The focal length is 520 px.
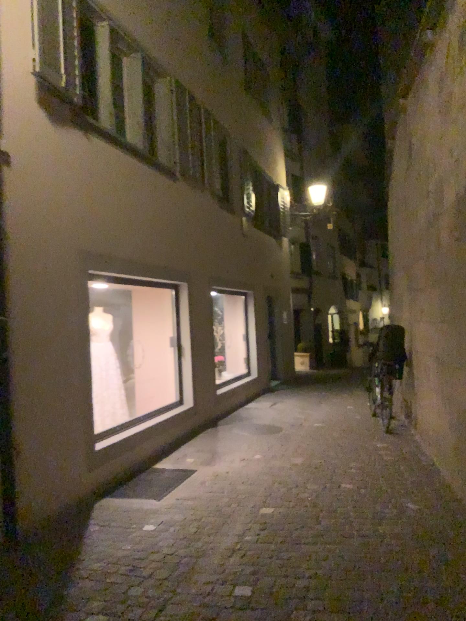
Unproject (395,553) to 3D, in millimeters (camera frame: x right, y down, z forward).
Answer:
(998, 1522, 3176)

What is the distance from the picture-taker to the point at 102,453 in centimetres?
495

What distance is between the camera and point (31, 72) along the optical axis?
13.7 feet

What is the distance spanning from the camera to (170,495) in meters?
4.51

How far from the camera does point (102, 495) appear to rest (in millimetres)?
4625

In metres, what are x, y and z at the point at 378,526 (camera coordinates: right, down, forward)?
(1.00, 1.52, 3.56)

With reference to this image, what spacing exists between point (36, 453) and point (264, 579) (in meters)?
2.06

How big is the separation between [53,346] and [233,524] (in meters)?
2.04

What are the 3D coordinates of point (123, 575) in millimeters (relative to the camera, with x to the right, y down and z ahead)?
(-661, 1657, 3180)

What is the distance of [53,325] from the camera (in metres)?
4.40

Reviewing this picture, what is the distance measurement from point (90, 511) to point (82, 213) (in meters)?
2.60

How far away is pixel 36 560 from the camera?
11.1ft

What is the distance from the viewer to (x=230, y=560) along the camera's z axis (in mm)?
3283

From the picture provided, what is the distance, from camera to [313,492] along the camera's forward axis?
171 inches

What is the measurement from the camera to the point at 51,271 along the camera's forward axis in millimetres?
4398

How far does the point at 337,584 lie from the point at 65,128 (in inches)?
164
